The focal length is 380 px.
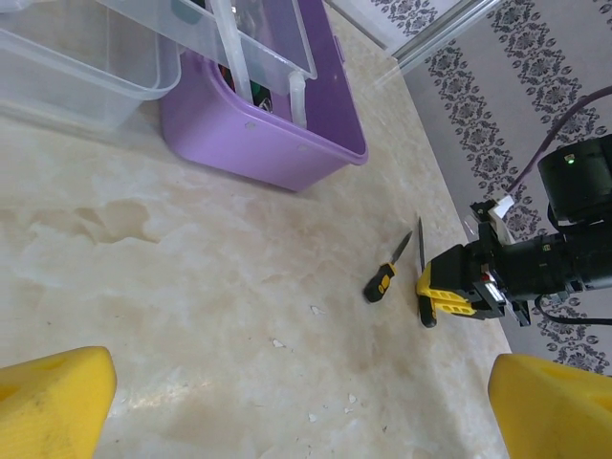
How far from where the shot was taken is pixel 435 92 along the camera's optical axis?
766 mm

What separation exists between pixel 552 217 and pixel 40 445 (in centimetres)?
40.3

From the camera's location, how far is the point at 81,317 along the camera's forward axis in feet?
0.584

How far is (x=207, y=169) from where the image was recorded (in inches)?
10.79

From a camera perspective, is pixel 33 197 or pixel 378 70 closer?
pixel 33 197

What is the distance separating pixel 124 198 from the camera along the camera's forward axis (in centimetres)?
21.8

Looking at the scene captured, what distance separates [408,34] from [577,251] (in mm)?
618

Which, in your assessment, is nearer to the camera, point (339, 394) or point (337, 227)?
point (339, 394)

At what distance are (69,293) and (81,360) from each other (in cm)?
11.5

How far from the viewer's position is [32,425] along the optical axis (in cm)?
6.7

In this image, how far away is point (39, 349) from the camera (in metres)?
0.162

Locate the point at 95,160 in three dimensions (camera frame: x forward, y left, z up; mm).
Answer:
(214, 117, 42)

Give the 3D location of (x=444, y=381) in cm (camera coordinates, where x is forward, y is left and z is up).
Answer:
(40.0, -15.5, -15.9)

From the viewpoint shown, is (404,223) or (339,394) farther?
(404,223)

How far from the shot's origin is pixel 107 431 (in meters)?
0.168

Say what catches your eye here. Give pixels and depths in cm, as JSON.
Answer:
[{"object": "purple case", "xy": [277, 143], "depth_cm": 25.3}]

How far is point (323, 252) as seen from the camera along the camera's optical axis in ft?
1.103

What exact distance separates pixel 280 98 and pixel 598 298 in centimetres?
56.0
